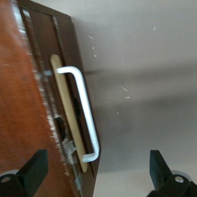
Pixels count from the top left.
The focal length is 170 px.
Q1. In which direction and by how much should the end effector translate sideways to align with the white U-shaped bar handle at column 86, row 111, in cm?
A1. left by 2.4 centimetres

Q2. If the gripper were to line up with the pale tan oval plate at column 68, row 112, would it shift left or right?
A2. left

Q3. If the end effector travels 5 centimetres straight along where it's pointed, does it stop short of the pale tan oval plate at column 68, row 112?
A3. yes

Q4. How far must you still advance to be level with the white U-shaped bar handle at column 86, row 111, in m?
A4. 0.103 metres

